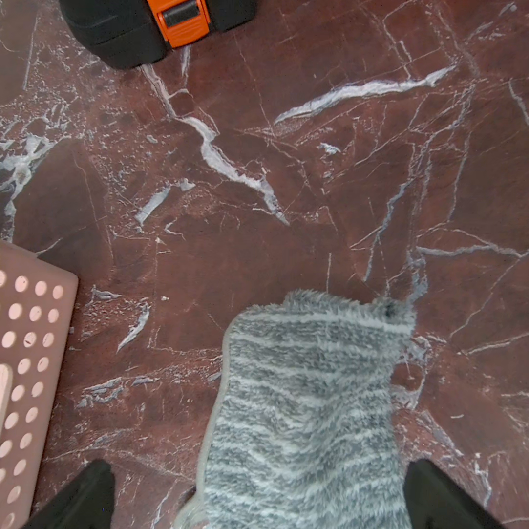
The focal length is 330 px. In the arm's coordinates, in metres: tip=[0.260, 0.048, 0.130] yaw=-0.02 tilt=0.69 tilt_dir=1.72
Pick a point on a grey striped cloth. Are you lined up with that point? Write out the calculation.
Grey striped cloth: pixel (305, 431)
Going straight down, the gripper lands at: (279, 428)
Gap right in the picture ≈ 0.012 m
Gap up in the picture ≈ -0.001 m
Picture right, in the arm's axes = (cos(yaw), sin(yaw)) = (cos(-0.02), sin(-0.02)) = (1.000, -0.020)
Picture up, in the arm's axes = (-sin(yaw), cos(yaw)) = (0.020, 1.000)
Move = gap right · picture right + gap up · picture up = 0.012 · (1.000, -0.020) + (-0.001) · (0.020, 1.000) = (0.012, -0.001) m
Goal = tip + move = (0.260, 0.048) + (0.012, -0.001) = (0.272, 0.047) m
Distance to move = √(0.012² + (-0.001)²) = 0.012 m
Lined up (within 0.02 m)? 0.012 < 0.02, so yes
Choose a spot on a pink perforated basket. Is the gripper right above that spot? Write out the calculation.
Pink perforated basket: pixel (25, 330)
Going straight down, the gripper lands at: (279, 428)
Gap right in the picture ≈ -0.146 m
Gap up in the picture ≈ 0.045 m
Picture right, in the arm's axes = (cos(yaw), sin(yaw)) = (cos(-0.02), sin(-0.02)) = (1.000, -0.020)
Picture up, in the arm's axes = (-sin(yaw), cos(yaw)) = (0.020, 1.000)
Move = gap right · picture right + gap up · picture up = -0.146 · (1.000, -0.020) + 0.045 · (0.020, 1.000) = (-0.145, 0.048) m
Goal = tip + move = (0.260, 0.048) + (-0.145, 0.048) = (0.115, 0.096) m
Distance to move = √((-0.145)² + 0.048²) = 0.153 m
Lined up (within 0.02 m)? 0.153 ≥ 0.02, so no
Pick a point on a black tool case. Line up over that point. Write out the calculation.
Black tool case: pixel (127, 30)
Going straight down, the gripper lands at: (279, 428)
Gap right in the picture ≈ -0.104 m
Gap up in the picture ≈ 0.236 m
Picture right, in the arm's axes = (cos(yaw), sin(yaw)) = (cos(-0.02), sin(-0.02)) = (1.000, -0.020)
Picture up, in the arm's axes = (-sin(yaw), cos(yaw)) = (0.020, 1.000)
Move = gap right · picture right + gap up · picture up = -0.104 · (1.000, -0.020) + 0.236 · (0.020, 1.000) = (-0.099, 0.238) m
Goal = tip + move = (0.260, 0.048) + (-0.099, 0.238) = (0.161, 0.286) m
Distance to move = √((-0.099)² + 0.238²) = 0.258 m
Lined up already (within 0.02 m)? 0.258 ≥ 0.02, so no
